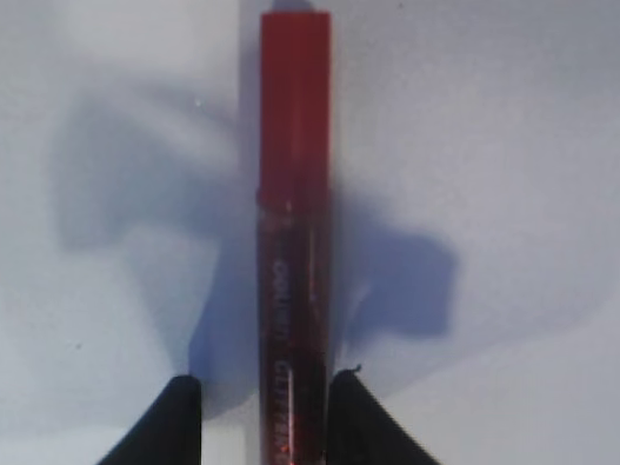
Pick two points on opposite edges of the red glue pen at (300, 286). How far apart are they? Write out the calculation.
Actual span ≈ 1.3 cm
Edge pixels: (258, 286), (330, 286)
Apparent span = 330 - 258 = 72 px
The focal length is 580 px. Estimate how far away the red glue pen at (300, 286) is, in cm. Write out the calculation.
Distance = focal length · actual span / apparent span = 580 · 1.3 / 72 = 10.5 cm
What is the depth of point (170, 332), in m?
0.120
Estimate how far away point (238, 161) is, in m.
0.108
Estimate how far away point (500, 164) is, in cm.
11.0
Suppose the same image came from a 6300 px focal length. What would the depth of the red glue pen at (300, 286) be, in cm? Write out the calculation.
Distance = focal length · actual span / apparent span = 6300 · 1.3 / 72 = 113.8 cm
